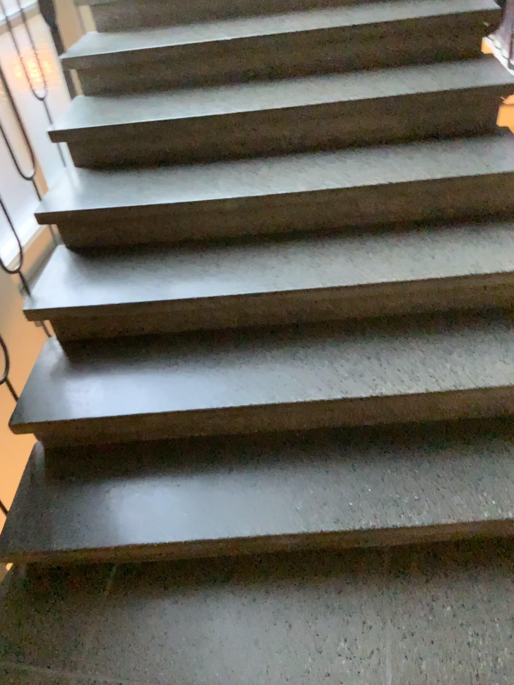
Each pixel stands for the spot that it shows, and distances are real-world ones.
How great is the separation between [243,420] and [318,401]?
0.22 meters

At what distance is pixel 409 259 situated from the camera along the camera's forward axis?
1710 millimetres

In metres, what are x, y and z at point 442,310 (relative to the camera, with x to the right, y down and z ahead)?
(0.57, -0.08, 1.76)

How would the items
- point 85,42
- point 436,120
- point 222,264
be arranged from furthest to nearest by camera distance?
point 85,42 → point 436,120 → point 222,264

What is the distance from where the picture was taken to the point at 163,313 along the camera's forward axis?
1792mm

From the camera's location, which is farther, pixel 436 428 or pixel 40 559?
pixel 436 428

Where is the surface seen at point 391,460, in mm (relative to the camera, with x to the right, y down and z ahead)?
(366, 339, 1553)

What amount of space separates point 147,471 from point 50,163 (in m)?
1.34

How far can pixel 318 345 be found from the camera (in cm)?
172

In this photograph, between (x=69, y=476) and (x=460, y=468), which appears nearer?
(x=460, y=468)

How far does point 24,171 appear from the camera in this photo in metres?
2.49

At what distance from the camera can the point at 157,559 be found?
1.51 m

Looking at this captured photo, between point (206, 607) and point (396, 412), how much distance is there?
723mm

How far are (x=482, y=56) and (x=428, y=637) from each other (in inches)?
76.5

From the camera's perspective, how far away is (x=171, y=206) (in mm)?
1871

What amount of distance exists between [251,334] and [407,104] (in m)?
0.95

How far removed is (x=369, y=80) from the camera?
6.70 ft

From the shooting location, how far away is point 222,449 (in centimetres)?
165

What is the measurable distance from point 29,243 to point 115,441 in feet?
4.60

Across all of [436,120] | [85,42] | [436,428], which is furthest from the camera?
[85,42]

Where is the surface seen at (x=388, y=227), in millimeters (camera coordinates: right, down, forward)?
(435, -355, 1885)

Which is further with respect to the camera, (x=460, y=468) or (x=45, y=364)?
(x=45, y=364)

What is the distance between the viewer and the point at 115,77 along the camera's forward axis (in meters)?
2.22
